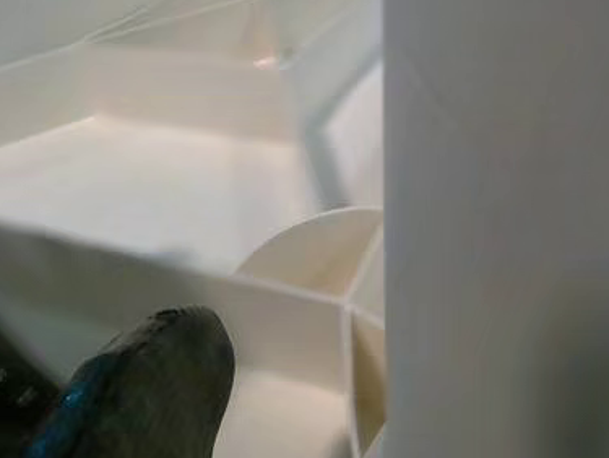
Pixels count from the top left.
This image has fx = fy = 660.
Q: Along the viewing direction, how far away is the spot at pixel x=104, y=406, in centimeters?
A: approx. 7.0 cm
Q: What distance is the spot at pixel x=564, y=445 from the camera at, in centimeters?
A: approx. 6.1 cm
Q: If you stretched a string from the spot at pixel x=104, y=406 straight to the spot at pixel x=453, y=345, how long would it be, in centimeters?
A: approx. 3.6 cm
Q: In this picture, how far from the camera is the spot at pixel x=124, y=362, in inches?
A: approx. 3.0 in
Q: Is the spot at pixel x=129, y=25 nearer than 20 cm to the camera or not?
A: no
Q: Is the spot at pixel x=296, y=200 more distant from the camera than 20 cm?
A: yes
